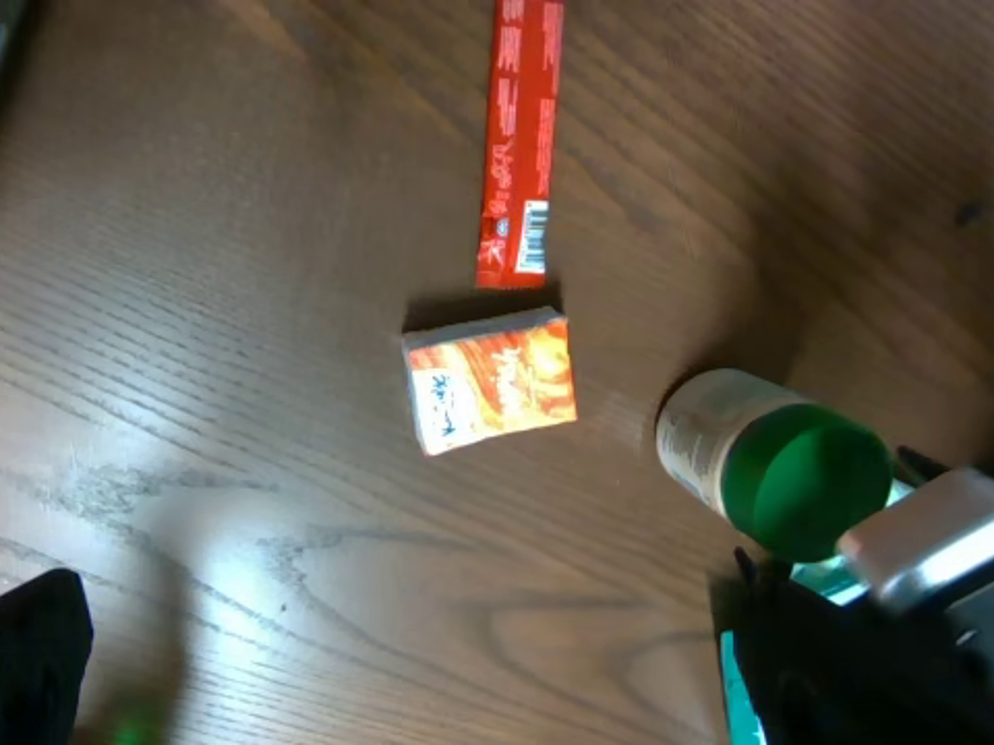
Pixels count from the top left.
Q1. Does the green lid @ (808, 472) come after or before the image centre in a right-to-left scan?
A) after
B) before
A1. B)

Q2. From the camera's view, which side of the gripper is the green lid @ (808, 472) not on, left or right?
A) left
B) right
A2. A)

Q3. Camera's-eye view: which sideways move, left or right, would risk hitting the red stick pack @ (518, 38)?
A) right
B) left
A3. A)

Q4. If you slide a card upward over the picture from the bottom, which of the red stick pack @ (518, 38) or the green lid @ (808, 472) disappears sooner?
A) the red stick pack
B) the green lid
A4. B)

